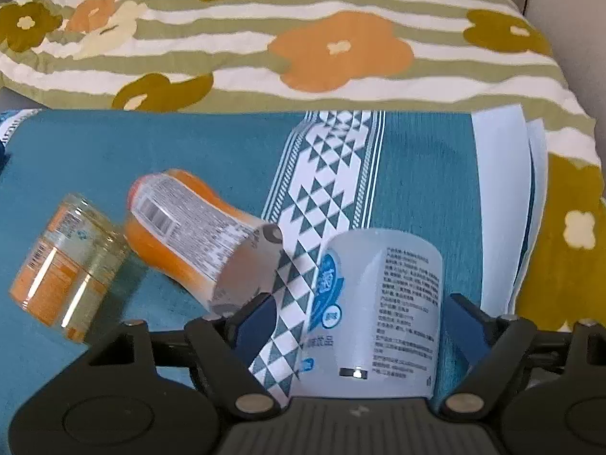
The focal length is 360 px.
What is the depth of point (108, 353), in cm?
6.9
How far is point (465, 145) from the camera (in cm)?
26.9
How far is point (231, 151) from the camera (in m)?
0.263
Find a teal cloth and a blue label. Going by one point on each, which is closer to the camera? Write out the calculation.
Teal cloth: pixel (93, 154), depth: about 26.3 cm
Blue label: pixel (327, 282), depth: about 15.7 cm
Depths: 15.7 < 26.3
Closer: blue label
